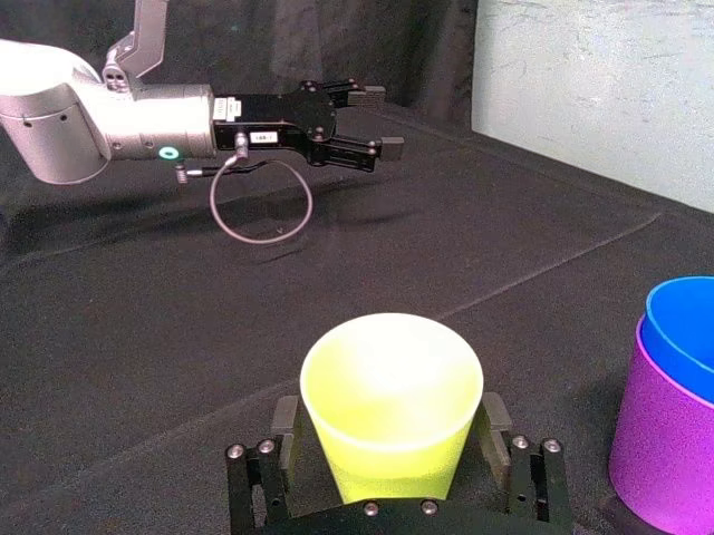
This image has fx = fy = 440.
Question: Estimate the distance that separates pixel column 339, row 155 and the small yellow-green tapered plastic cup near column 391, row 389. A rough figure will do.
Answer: Approximately 22 cm.

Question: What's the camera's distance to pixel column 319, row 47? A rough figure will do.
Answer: Approximately 75 cm.

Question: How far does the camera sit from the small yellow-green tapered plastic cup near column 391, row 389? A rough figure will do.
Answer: Approximately 19 cm.

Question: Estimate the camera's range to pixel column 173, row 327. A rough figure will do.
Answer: Approximately 31 cm.

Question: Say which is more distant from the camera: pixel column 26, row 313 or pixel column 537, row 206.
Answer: Pixel column 537, row 206.

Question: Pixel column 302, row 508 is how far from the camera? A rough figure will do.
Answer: Approximately 20 cm.

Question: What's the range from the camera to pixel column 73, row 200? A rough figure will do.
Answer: Approximately 51 cm.

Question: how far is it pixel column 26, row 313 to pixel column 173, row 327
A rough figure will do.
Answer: Approximately 12 cm.

